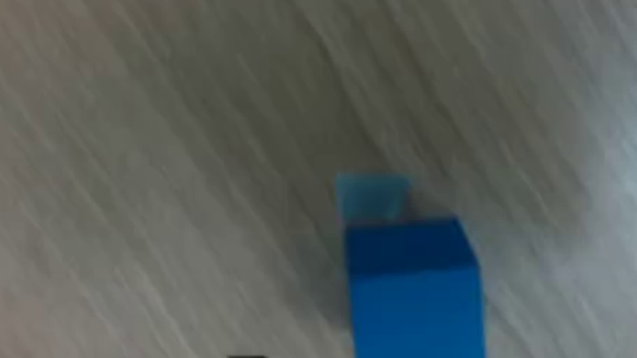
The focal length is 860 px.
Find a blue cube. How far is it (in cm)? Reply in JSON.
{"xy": [416, 298], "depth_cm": 16.4}
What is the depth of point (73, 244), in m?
0.187
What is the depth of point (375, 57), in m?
0.180
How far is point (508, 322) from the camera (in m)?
0.194
